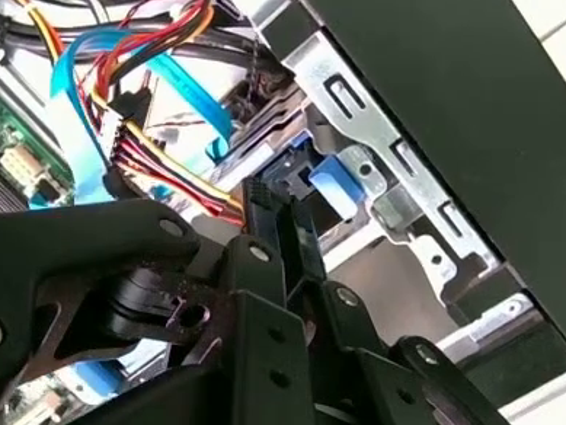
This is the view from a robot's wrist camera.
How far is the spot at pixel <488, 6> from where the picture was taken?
14.1 centimetres.
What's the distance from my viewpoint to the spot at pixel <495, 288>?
17.0 centimetres.
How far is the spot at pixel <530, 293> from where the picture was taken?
16.7 centimetres.
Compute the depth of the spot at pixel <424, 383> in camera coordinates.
11.3 centimetres.
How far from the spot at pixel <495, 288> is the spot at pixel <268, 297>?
8.8 centimetres.
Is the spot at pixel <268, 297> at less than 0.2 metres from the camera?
Yes.
